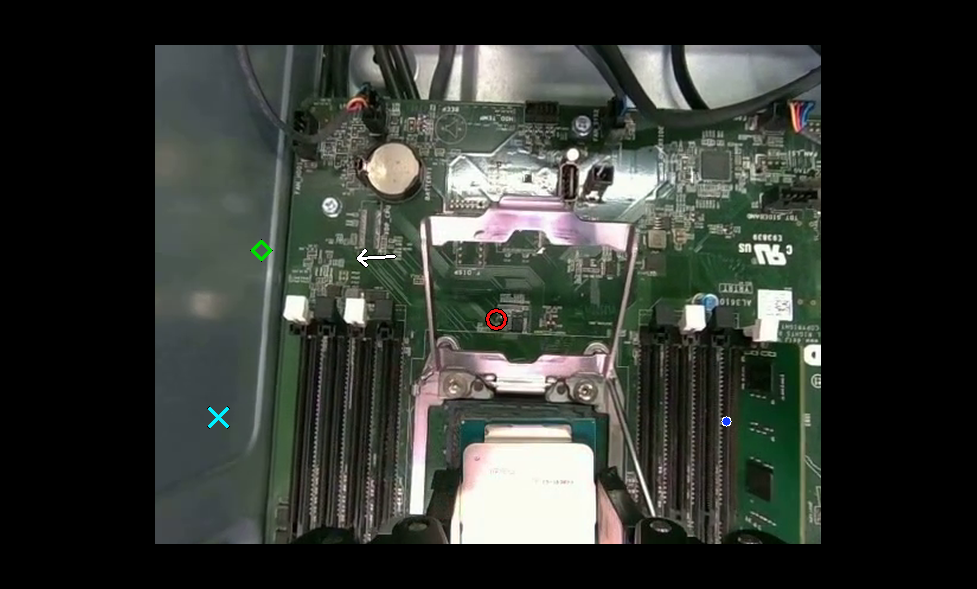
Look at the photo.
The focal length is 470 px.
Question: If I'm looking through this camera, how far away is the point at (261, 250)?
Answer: 16.7 cm.

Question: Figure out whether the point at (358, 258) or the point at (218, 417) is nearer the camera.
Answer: The point at (218, 417).

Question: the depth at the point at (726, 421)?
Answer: 16.3 cm.

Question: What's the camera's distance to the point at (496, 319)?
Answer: 17.5 cm.

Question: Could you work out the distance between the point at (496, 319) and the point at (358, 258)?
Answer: 5.7 cm.

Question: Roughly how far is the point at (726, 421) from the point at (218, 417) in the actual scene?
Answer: 16.9 cm.

